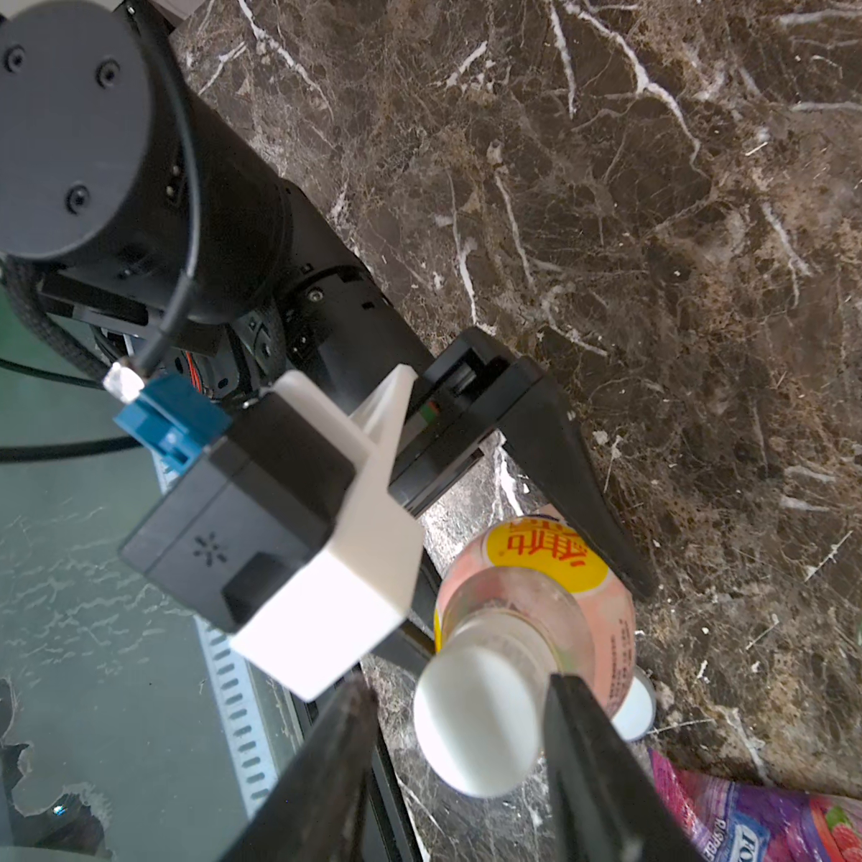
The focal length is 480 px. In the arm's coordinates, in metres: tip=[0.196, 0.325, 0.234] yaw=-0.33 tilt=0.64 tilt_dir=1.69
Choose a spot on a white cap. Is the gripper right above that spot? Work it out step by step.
White cap: at (485, 684)
Spot straight below the gripper: (476, 687)
Error right in the image ≈ 0.002 m
Error up in the image ≈ 0.002 m
Image right, in the arm's axes = (cos(yaw), sin(yaw)) = (cos(-0.33), sin(-0.33)) = (0.946, -0.324)
Image up, in the arm's axes = (-sin(yaw), cos(yaw)) = (0.324, 0.946)
Move = error right × image right + error up × image up = 0.002 × (0.946, -0.324) + 0.002 × (0.324, 0.946) = (0.003, 0.001) m
Target = tip + move = (0.196, 0.325) + (0.003, 0.001) = (0.199, 0.326) m
Length of the move = √(0.003² + 0.001²) = 0.003 m
Lined up (within 0.02 m)? 0.003 < 0.02, so yes
